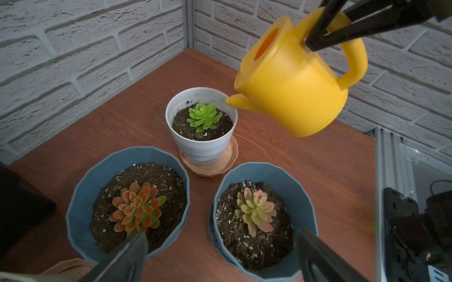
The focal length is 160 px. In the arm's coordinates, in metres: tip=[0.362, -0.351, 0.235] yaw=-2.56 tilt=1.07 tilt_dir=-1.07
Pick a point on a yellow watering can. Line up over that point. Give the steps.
Yellow watering can: at (288, 84)
Spot straight below the gripper: (205, 252)
Offset right in the image ≈ 0.071 m
Offset up in the image ≈ 0.137 m
Image right, in the arm's axes = (cos(yaw), sin(yaw)) = (cos(-2.56), sin(-2.56)) = (-0.836, -0.549)
Image up, in the arm's axes = (-sin(yaw), cos(yaw)) = (0.549, -0.836)
Move = offset right × image right + offset up × image up = 0.071 × (-0.836, -0.549) + 0.137 × (0.549, -0.836) = (0.016, -0.154) m
Target = tip + move = (0.362, -0.351) + (0.016, -0.154) = (0.378, -0.505) m
Length of the move = √(0.016² + (-0.154)²) = 0.155 m
Lined up before moving (within 0.02 m)? 0.155 ≥ 0.02, so no
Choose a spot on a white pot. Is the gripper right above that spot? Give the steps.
White pot: at (203, 152)
Spot straight below the gripper: (205, 252)
Offset right in the image ≈ -0.016 m
Offset up in the image ≈ 0.143 m
Image right, in the arm's axes = (cos(yaw), sin(yaw)) = (cos(-2.56), sin(-2.56)) = (-0.836, -0.549)
Image up, in the arm's axes = (-sin(yaw), cos(yaw)) = (0.549, -0.836)
Move = offset right × image right + offset up × image up = -0.016 × (-0.836, -0.549) + 0.143 × (0.549, -0.836) = (0.092, -0.111) m
Target = tip + move = (0.362, -0.351) + (0.092, -0.111) = (0.454, -0.462) m
Length of the move = √(0.092² + (-0.111)²) = 0.144 m
Lined up (within 0.02 m)? 0.144 ≥ 0.02, so no
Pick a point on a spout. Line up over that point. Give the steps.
Spout: at (237, 100)
Spot straight below the gripper: (205, 252)
Offset right in the image ≈ 0.031 m
Offset up in the image ≈ 0.178 m
Image right, in the arm's axes = (cos(yaw), sin(yaw)) = (cos(-2.56), sin(-2.56)) = (-0.836, -0.549)
Image up, in the arm's axes = (-sin(yaw), cos(yaw)) = (0.549, -0.836)
Move = offset right × image right + offset up × image up = 0.031 × (-0.836, -0.549) + 0.178 × (0.549, -0.836) = (0.072, -0.166) m
Target = tip + move = (0.362, -0.351) + (0.072, -0.166) = (0.434, -0.517) m
Length of the move = √(0.072² + (-0.166)²) = 0.181 m
Lined up before moving (within 0.02 m)? 0.181 ≥ 0.02, so no
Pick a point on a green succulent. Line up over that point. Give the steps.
Green succulent: at (204, 116)
Spot straight below the gripper: (205, 252)
Offset right in the image ≈ -0.017 m
Offset up in the image ≈ 0.207 m
Image right, in the arm's axes = (cos(yaw), sin(yaw)) = (cos(-2.56), sin(-2.56)) = (-0.836, -0.549)
Image up, in the arm's axes = (-sin(yaw), cos(yaw)) = (0.549, -0.836)
Move = offset right × image right + offset up × image up = -0.017 × (-0.836, -0.549) + 0.207 × (0.549, -0.836) = (0.128, -0.164) m
Target = tip + move = (0.362, -0.351) + (0.128, -0.164) = (0.490, -0.515) m
Length of the move = √(0.128² + (-0.164)²) = 0.208 m
Lined up before moving (within 0.02 m)? 0.208 ≥ 0.02, so no
